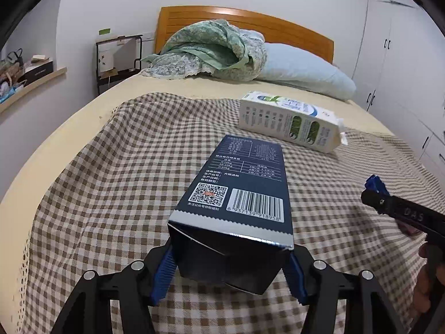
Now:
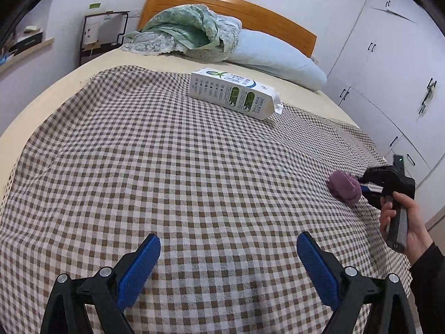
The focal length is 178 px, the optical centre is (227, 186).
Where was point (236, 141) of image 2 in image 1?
[319, 192]
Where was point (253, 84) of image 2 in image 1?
[314, 110]
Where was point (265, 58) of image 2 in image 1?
[294, 72]
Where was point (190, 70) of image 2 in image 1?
[228, 94]
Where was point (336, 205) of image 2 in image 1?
[408, 244]
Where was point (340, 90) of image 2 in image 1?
[366, 94]
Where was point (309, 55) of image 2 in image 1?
[332, 63]
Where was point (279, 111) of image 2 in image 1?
[345, 142]
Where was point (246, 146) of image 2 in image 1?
[329, 197]
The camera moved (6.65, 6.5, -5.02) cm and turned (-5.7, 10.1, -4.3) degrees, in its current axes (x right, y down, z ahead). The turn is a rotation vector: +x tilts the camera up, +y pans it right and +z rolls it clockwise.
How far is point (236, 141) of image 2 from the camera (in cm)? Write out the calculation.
Same point in image 1: (319, 192)
Lens distortion: too large to triangulate
Depth by eye ≈ 28.7 cm
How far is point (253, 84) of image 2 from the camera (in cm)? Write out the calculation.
Same point in image 1: (314, 110)
Lens distortion: too large to triangulate
Depth by eye ≈ 34.5 cm
